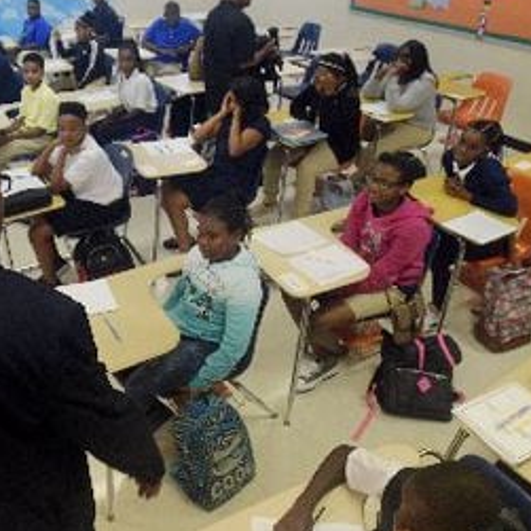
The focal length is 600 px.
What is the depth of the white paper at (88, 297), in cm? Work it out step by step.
Opposite edges: (58, 290), (107, 281)
Real span ≈ 20.9 cm
Span in the image = √((107 − 58)² + (290 − 281)²) = 50 px
Depth = focal length × real span / span in the image = 600 × 20.9 / 50 = 250.8 cm
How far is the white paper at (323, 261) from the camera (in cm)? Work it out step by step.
Opposite edges: (289, 265), (366, 262)
Real span ≈ 35.5 cm
Span in the image = √((366 − 289)² + (265 − 262)²) = 77 px
Depth = focal length × real span / span in the image = 600 × 35.5 / 77 = 276.6 cm
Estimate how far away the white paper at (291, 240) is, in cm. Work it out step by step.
Opposite edges: (252, 235), (329, 241)
Real span ≈ 39.2 cm
Span in the image = √((329 − 252)² + (241 − 235)²) = 77 px
Depth = focal length × real span / span in the image = 600 × 39.2 / 77 = 305.5 cm
